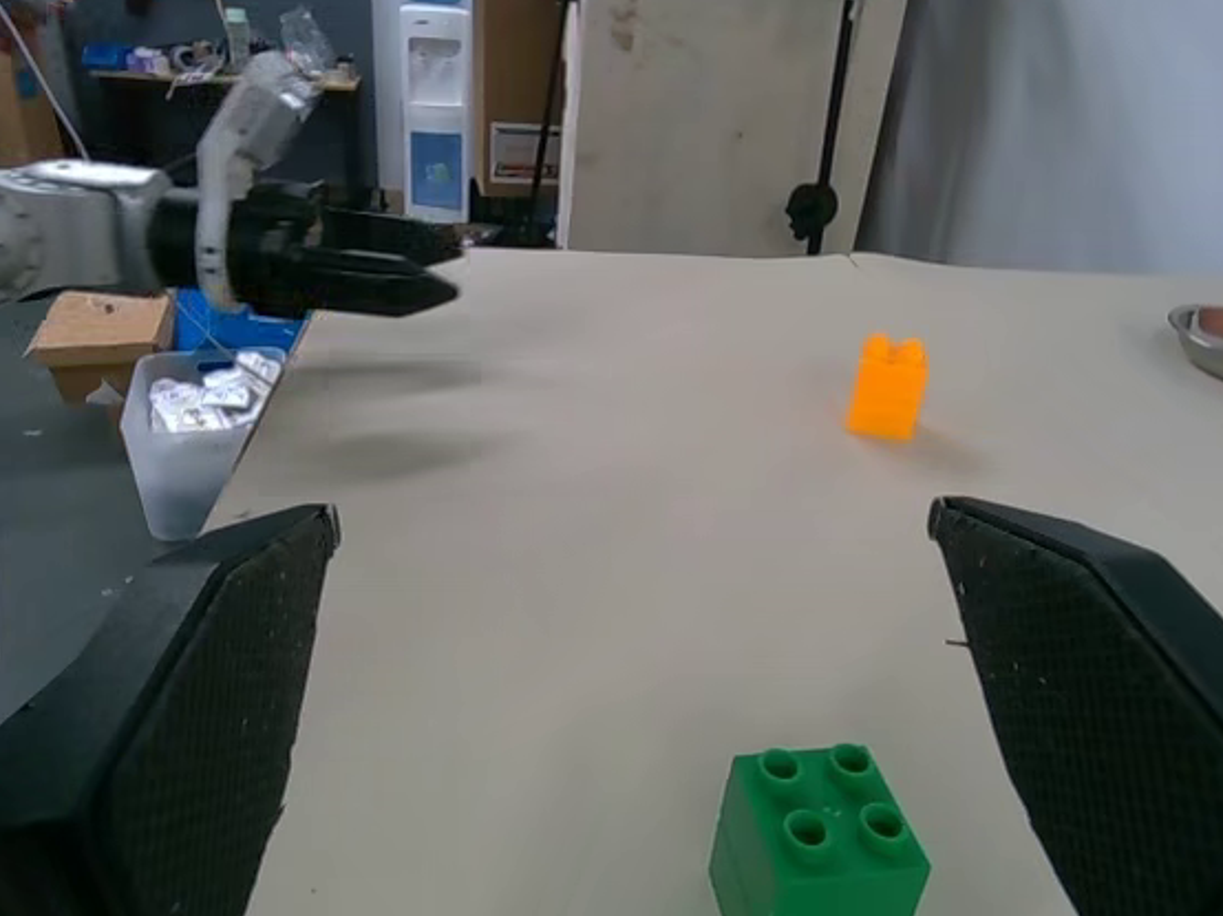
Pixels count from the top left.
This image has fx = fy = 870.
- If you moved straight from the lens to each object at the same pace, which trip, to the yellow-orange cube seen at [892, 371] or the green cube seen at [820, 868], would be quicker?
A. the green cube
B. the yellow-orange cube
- A.
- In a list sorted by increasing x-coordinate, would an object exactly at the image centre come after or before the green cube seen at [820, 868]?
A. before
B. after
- A.
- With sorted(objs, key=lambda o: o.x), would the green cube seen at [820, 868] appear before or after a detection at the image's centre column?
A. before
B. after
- B.
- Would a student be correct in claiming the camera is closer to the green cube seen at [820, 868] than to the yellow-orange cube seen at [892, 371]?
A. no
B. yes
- B.
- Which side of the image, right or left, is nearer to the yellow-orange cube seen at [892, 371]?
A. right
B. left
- A.
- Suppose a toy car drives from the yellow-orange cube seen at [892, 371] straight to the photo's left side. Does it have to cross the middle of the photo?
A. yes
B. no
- A.
